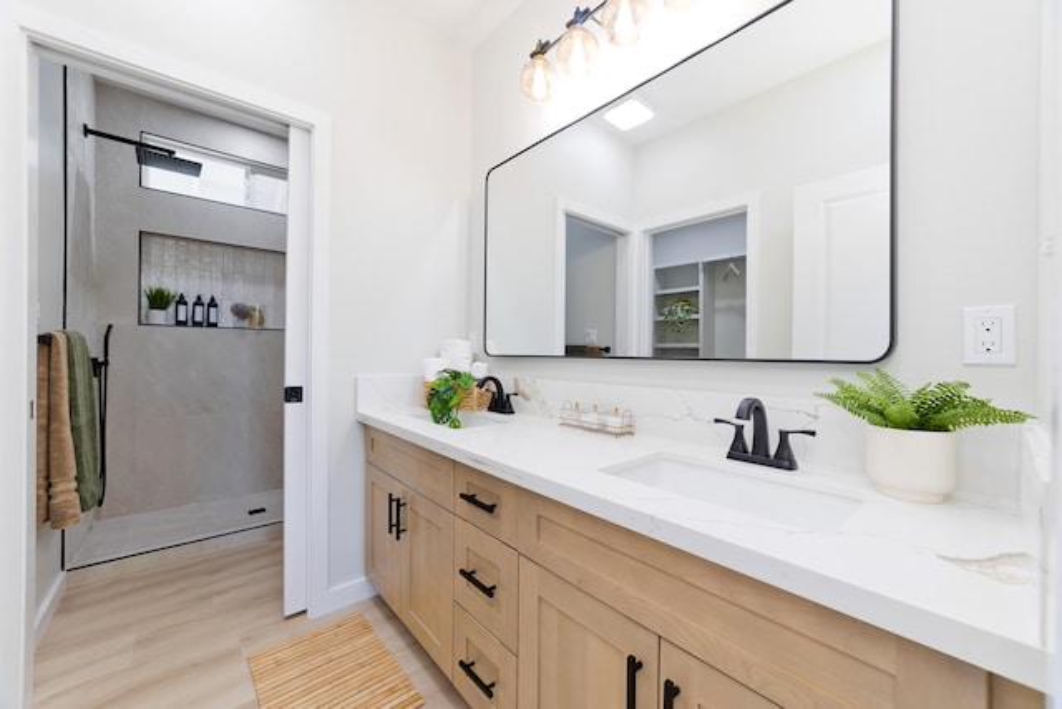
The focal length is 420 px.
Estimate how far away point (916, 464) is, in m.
0.78
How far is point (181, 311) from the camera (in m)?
2.78
